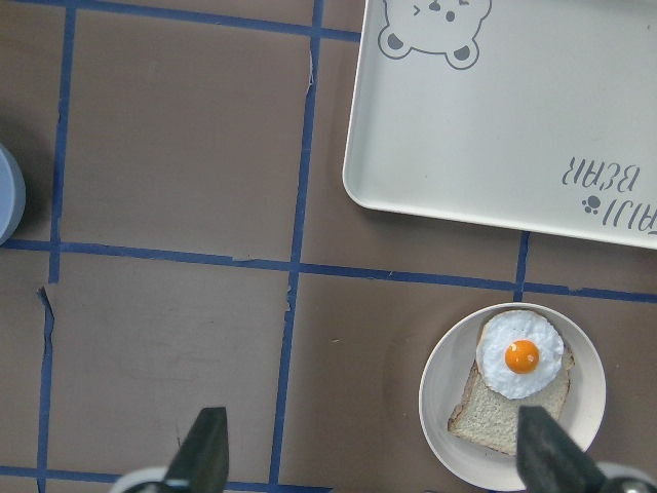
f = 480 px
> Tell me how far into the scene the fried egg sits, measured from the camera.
The depth is 48.0 centimeters.
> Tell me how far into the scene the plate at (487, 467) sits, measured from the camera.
The depth is 51.0 centimeters.
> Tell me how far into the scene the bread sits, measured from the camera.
The depth is 49.7 centimeters.
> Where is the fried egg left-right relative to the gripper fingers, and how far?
Approximately 17.6 centimeters to the right.
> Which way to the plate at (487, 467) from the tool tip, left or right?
Hmm, right.
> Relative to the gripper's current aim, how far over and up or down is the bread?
Slide 14.6 centimeters to the right and 16.0 centimeters down.
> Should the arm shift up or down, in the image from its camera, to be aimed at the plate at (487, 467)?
Shift down.
